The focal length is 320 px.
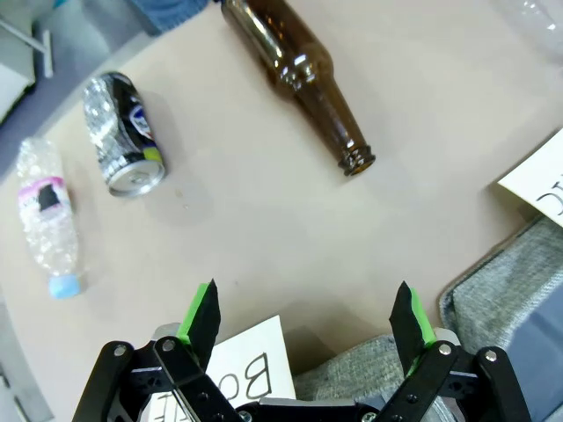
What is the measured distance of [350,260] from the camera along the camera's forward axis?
0.790ft

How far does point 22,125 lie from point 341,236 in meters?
1.974

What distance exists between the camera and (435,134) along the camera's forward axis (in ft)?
0.779

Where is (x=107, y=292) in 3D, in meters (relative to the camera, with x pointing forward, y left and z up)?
(0.274, 0.170, -0.075)

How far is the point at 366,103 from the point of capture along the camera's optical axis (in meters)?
0.250

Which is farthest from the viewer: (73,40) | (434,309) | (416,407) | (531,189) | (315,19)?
(73,40)

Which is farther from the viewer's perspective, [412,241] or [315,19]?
[315,19]

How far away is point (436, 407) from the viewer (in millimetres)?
138

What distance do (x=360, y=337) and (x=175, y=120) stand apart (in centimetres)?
24.9

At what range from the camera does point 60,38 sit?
4.473 feet

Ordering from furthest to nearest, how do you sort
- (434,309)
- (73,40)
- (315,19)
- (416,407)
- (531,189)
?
(73,40) → (315,19) → (434,309) → (531,189) → (416,407)

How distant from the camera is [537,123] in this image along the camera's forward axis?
0.724 ft

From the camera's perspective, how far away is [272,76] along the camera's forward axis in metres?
0.236

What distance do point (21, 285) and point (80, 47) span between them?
63.70 inches

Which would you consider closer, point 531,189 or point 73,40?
point 531,189

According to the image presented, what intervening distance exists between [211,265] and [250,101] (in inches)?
5.69

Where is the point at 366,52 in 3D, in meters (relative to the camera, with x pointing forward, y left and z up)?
(0.254, -0.076, 0.146)

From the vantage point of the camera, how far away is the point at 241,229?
257 millimetres

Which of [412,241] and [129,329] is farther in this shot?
[129,329]

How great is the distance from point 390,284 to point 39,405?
464mm

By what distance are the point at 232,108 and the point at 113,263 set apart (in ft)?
0.602

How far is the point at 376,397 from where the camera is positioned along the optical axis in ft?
0.485

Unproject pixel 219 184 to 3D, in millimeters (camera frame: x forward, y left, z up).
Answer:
(264, 52, 27)
